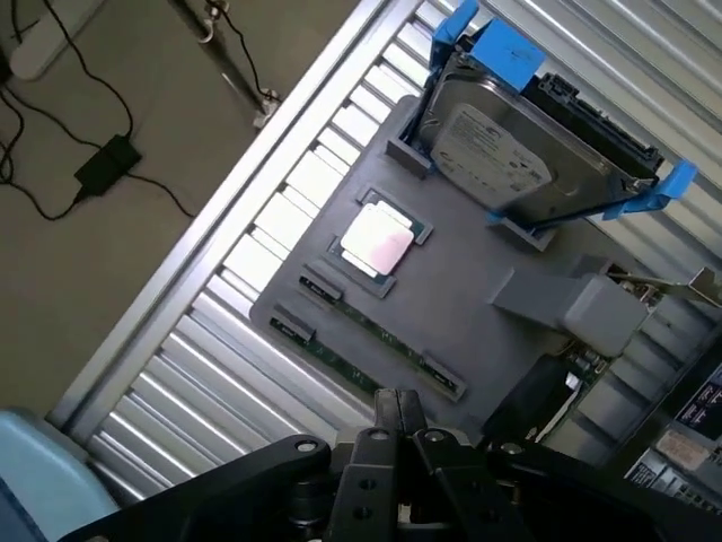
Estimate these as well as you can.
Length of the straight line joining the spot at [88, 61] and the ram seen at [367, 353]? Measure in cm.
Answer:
126.3 cm
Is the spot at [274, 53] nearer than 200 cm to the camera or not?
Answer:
Yep
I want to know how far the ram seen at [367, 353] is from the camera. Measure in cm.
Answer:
33.4 cm
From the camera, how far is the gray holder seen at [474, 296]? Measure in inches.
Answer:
13.0 in
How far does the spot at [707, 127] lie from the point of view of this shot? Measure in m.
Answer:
0.332 m
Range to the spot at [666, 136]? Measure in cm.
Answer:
33.3 cm
